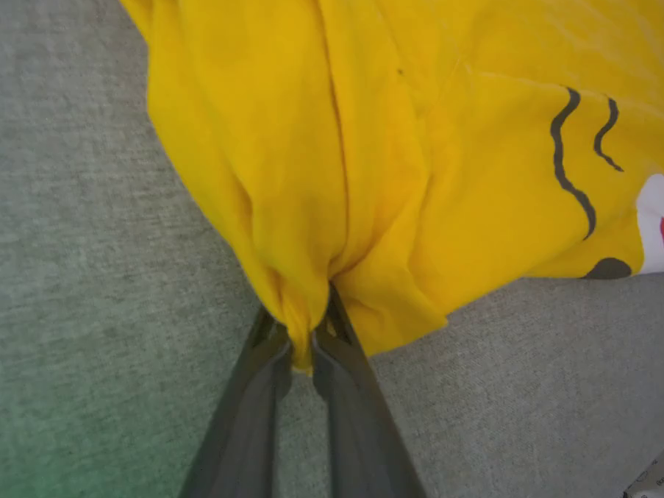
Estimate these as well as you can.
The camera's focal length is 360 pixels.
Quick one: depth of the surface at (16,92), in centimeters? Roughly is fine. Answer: Approximately 8 centimeters.
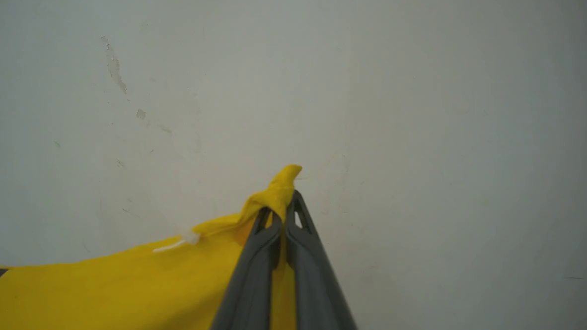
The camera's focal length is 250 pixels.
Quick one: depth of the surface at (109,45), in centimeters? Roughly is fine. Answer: Approximately 38 centimeters.
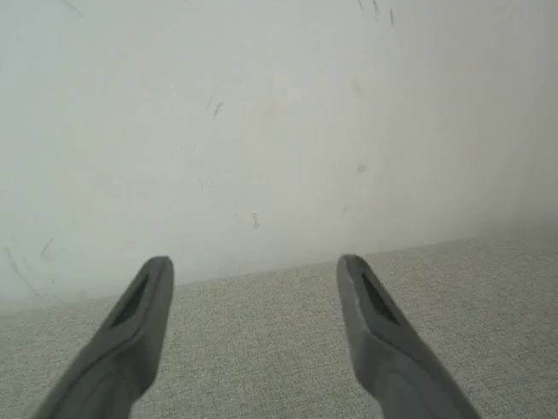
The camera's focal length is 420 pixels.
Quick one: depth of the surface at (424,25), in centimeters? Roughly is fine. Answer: Approximately 43 centimeters.
